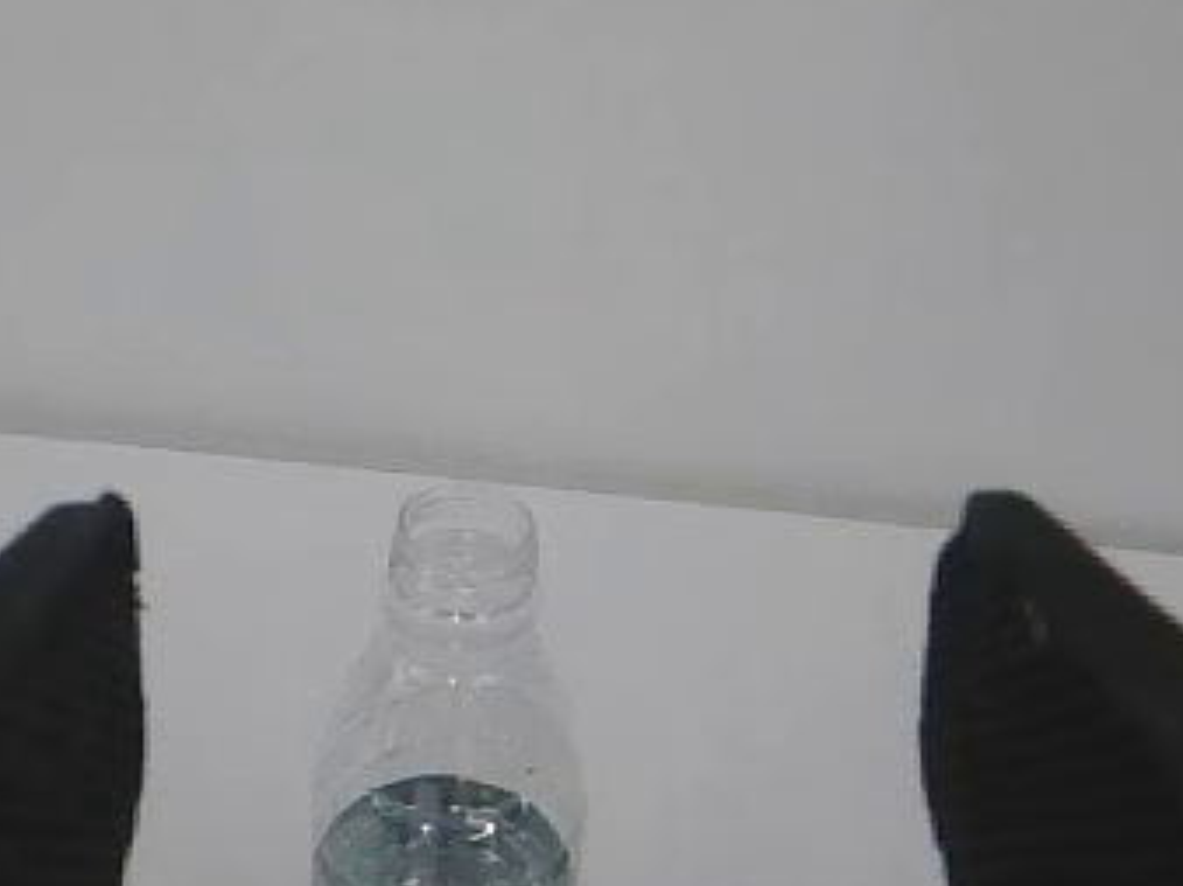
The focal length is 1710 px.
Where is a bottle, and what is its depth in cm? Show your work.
Position in the image: (446, 824)
Edge pixels: (318, 791), (584, 800)
Size in the image = √((584 - 318)² + (800 - 791)²) = 266 px
Real size ≈ 5.5 cm
Depth = focal length × real size / size in the image = 1710 × 5.5 / 266 = 35.4 cm
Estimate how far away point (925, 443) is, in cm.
64.6
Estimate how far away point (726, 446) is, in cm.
65.5
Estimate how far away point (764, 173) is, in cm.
60.2
